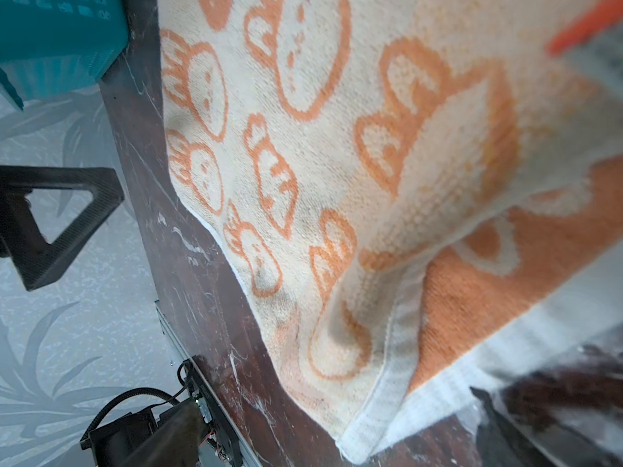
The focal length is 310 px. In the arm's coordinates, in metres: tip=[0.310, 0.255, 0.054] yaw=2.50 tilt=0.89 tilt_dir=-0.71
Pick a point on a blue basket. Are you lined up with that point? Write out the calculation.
Blue basket: pixel (42, 26)
Spot straight below the gripper: (409, 360)
Error right in the image: about -0.311 m
Error up in the image: about 0.135 m
Image right, in the arm's axes = (cos(yaw), sin(yaw)) = (cos(2.50), sin(2.50)) = (-0.801, 0.598)
Image up, in the arm's axes = (-sin(yaw), cos(yaw)) = (-0.598, -0.801)
Move = error right * image right + error up * image up = -0.311 * (-0.801, 0.598) + 0.135 * (-0.598, -0.801) = (0.168, -0.294) m
Target = tip + move = (0.310, 0.255) + (0.168, -0.294) = (0.478, -0.039) m
Length of the move = sqrt(0.168^2 + (-0.294)^2) = 0.339 m
Lined up (within 0.02 m)? 0.339 >= 0.02, so no
